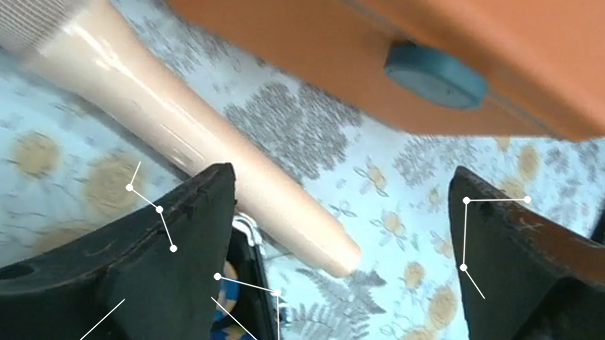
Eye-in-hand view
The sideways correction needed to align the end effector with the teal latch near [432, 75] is 3.7 centimetres to the right.
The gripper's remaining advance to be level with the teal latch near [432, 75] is 6.8 centimetres.
